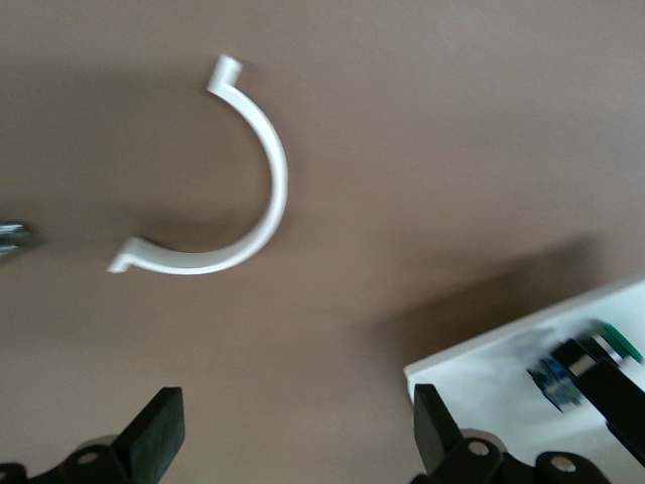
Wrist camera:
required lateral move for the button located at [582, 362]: Right.
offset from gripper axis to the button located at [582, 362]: 0.220 metres to the right, 0.046 metres down.
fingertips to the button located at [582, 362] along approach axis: 0.150 metres.
